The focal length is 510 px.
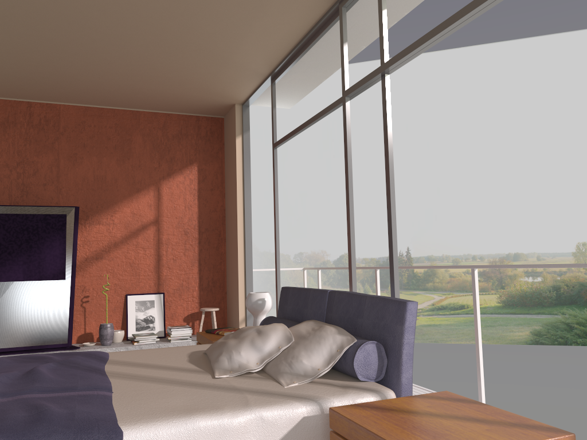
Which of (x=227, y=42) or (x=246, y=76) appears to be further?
(x=246, y=76)

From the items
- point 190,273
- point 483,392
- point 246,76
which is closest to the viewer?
point 483,392

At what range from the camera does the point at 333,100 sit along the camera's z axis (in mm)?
23703

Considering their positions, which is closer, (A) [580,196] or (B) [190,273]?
(B) [190,273]

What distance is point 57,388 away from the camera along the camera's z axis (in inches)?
90.8

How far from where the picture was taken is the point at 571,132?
67.4 ft

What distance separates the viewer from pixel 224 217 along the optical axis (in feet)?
22.3

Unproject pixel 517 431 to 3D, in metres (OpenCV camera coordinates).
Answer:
(0.72, 0.68, 1.64)

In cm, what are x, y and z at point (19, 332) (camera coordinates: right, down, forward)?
(-289, 118, 535)

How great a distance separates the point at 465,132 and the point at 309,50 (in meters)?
18.5

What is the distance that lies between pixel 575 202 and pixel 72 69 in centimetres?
2031

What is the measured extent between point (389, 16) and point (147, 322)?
4.40m

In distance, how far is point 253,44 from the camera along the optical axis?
15.4ft

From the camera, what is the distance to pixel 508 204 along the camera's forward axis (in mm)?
21057

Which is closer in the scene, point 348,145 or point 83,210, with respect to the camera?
point 348,145

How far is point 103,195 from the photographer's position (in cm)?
624

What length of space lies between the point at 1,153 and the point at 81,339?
2354 millimetres

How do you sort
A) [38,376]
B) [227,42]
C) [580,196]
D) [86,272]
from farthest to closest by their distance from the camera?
[580,196]
[86,272]
[227,42]
[38,376]

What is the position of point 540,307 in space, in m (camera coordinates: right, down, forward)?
(9.92, 3.51, 20.40)

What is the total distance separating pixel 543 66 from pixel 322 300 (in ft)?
71.1

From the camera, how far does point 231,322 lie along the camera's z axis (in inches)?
254

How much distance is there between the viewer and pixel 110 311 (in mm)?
6148

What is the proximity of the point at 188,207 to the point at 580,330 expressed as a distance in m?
18.9
